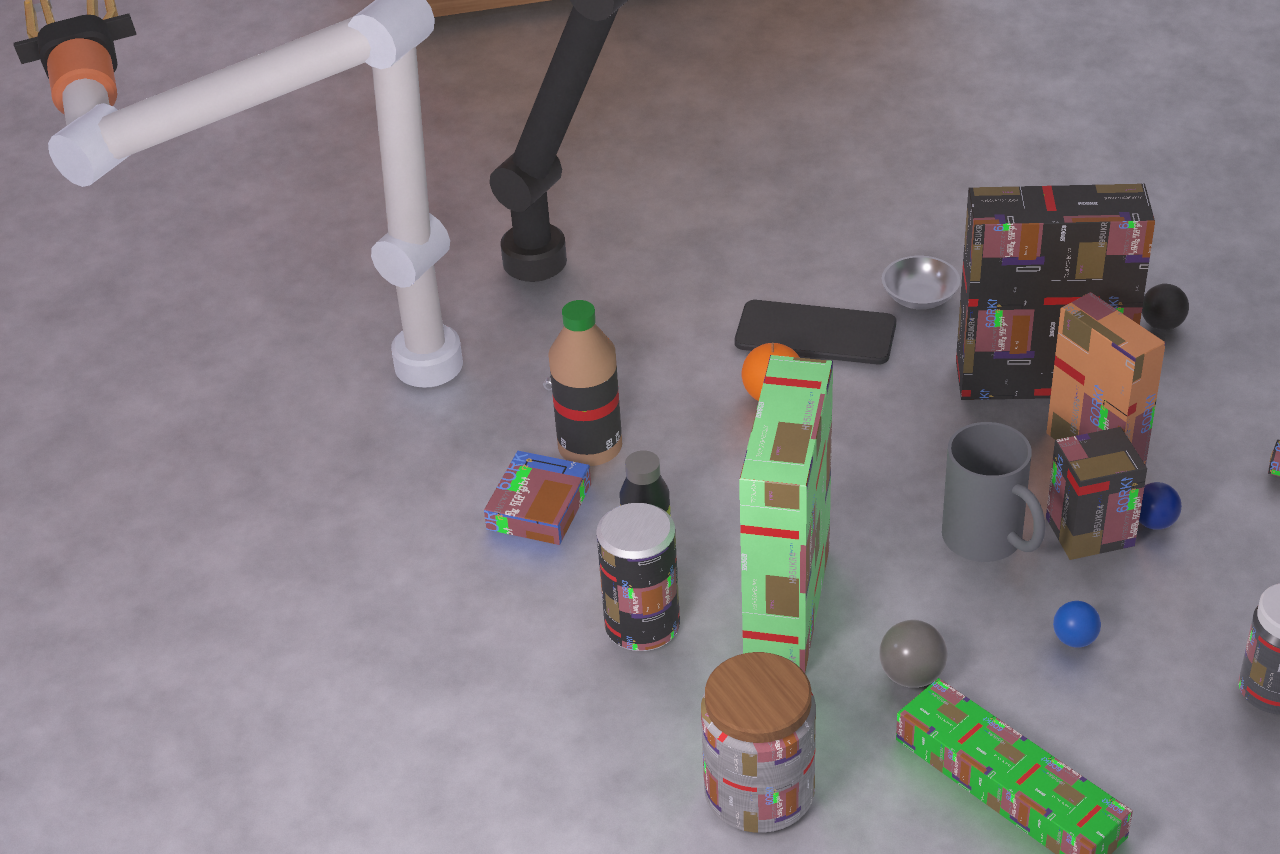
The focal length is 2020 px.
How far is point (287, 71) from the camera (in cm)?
176.7
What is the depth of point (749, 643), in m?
1.706
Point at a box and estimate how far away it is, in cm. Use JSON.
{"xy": [786, 507], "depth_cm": 159.1}
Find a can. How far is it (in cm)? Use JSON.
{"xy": [639, 576], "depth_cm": 168.3}
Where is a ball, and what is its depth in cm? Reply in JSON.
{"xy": [1159, 506], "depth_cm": 180.0}
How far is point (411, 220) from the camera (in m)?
1.900
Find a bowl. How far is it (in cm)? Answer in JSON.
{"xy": [920, 281], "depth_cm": 210.8}
